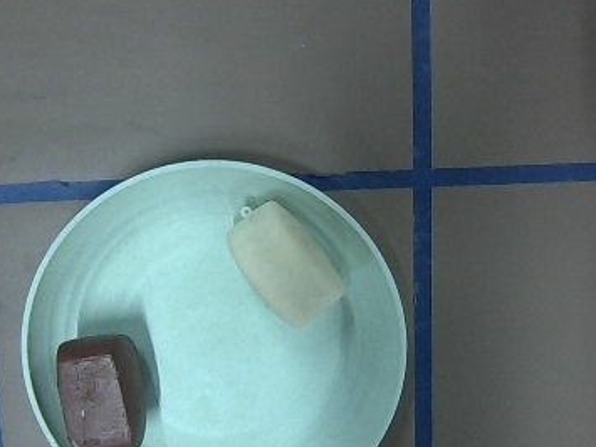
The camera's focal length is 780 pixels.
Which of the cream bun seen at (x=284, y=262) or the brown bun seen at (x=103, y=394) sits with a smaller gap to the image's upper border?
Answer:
The cream bun
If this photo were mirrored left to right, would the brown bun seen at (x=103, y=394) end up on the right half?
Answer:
Yes
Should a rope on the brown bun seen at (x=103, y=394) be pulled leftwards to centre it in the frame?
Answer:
No
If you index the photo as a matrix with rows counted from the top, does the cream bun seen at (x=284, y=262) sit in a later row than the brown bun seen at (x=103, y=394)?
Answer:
No
